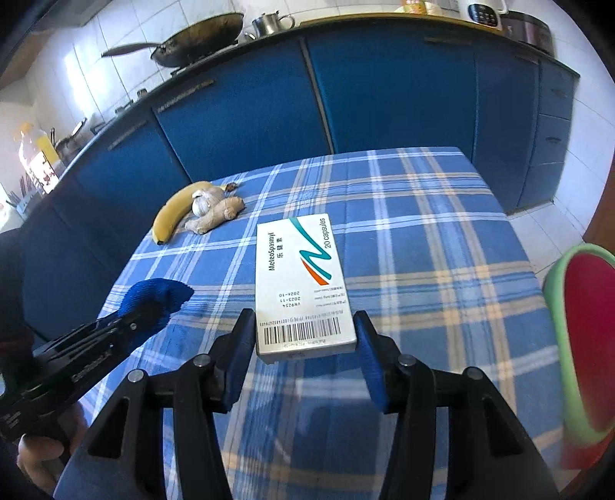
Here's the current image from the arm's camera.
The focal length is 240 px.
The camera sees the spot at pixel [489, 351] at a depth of 4.7 in.
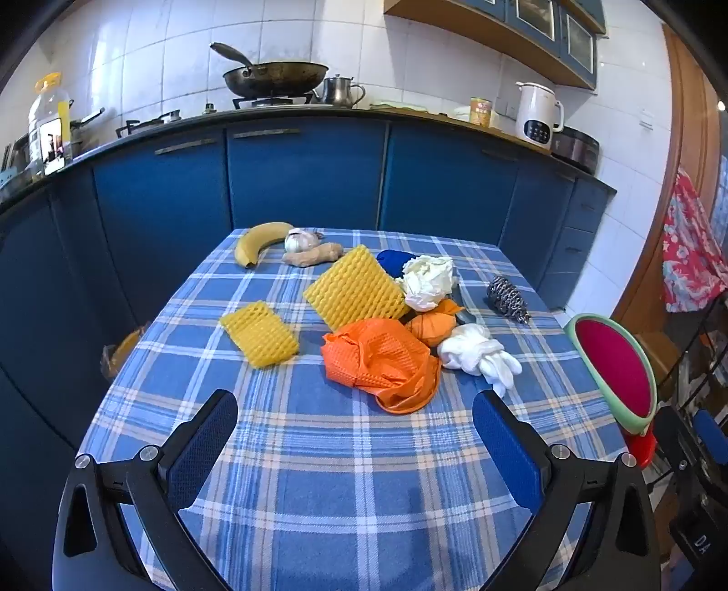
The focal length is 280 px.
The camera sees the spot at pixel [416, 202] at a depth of 28.4 in.
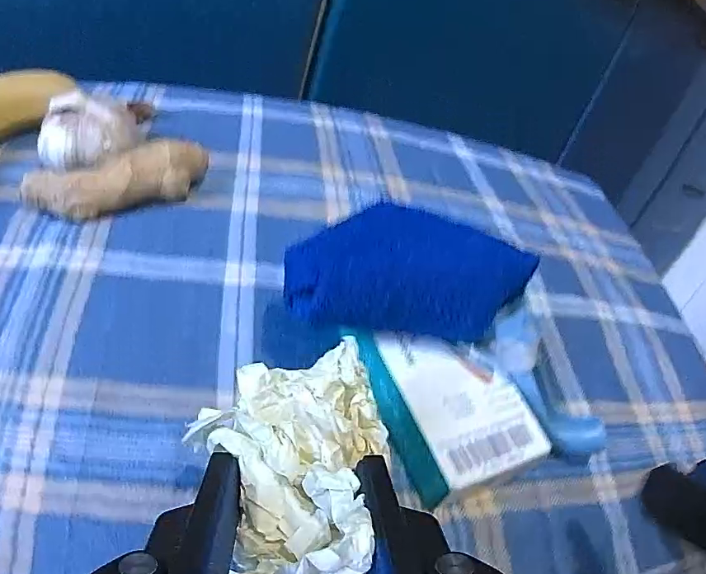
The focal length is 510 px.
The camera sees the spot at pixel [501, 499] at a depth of 6.7 in.
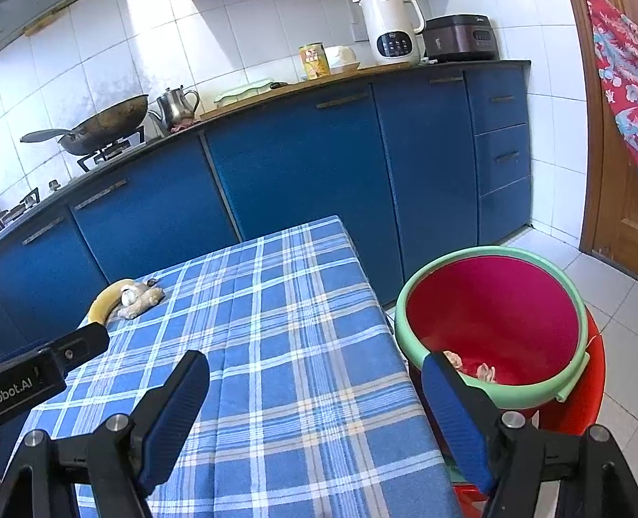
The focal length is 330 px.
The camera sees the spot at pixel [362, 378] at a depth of 11.3 in.
